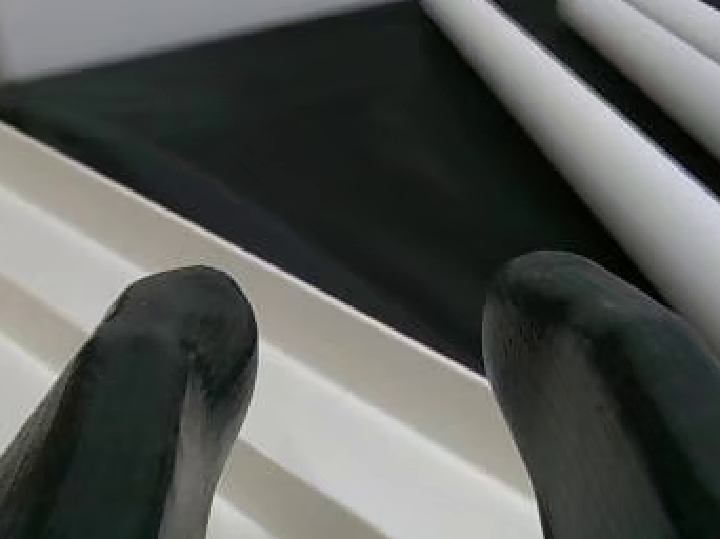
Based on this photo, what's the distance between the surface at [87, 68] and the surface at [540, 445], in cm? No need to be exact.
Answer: About 41 centimeters
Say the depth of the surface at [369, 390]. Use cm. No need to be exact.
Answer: About 27 centimeters
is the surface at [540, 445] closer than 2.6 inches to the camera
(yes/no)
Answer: No
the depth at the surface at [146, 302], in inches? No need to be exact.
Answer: About 3 inches
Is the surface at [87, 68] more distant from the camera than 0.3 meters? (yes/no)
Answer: Yes
